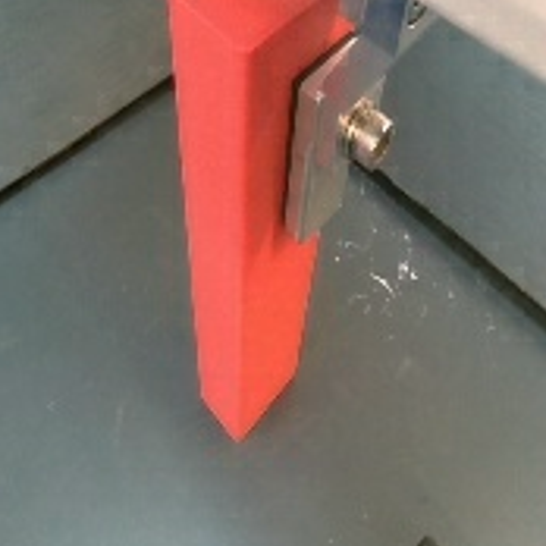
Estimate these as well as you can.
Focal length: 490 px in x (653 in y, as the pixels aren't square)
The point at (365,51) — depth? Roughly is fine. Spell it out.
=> Eleven centimetres
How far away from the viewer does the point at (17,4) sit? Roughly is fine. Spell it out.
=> Twenty-seven centimetres
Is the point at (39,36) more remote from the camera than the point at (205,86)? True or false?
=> True
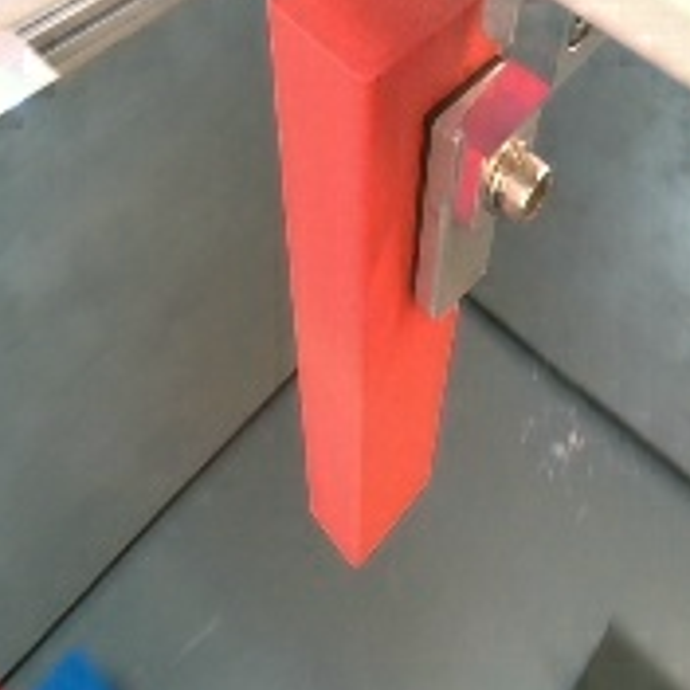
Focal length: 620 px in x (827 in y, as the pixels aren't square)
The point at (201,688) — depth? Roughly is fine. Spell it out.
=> Thirty-six centimetres
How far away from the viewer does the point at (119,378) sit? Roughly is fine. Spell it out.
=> Forty centimetres
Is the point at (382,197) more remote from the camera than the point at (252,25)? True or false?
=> False
